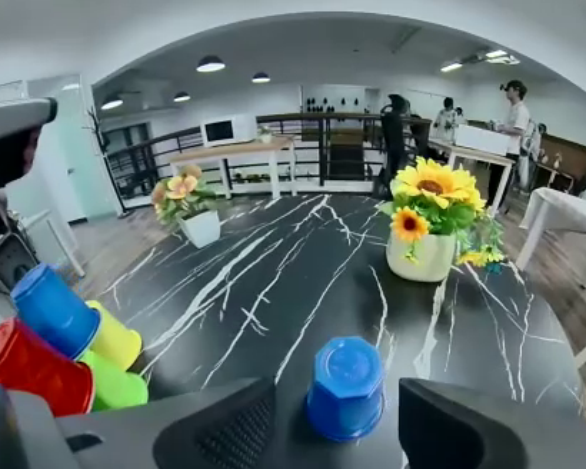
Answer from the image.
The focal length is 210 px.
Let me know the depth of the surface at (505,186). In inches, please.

71.2 in.

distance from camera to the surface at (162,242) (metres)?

0.501 m.

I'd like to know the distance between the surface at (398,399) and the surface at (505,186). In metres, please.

2.988 m.

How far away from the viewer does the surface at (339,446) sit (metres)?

0.126 m.

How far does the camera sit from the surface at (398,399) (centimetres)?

15.1 cm.

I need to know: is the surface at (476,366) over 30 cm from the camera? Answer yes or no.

No.

